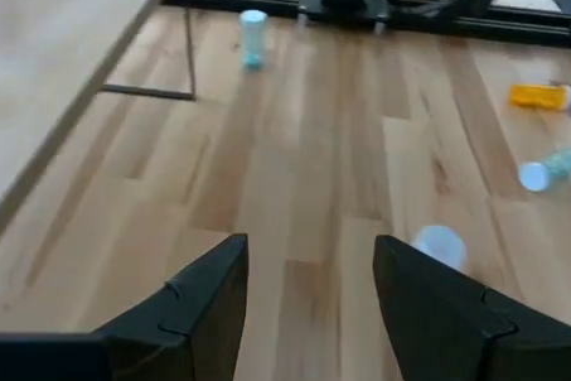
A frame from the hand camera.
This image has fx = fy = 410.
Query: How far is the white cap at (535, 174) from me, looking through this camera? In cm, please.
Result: About 37.6 centimetres
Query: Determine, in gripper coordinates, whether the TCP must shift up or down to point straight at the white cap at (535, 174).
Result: Down
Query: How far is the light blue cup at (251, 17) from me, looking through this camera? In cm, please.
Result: About 45.4 centimetres
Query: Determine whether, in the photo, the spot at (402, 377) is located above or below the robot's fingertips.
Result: Below
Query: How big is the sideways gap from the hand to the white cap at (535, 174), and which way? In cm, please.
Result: 22.4 centimetres to the right
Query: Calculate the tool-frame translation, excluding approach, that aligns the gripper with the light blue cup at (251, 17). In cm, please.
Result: 4.5 centimetres to the left, then 7.5 centimetres up
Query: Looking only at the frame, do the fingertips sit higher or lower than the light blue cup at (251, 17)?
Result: Lower
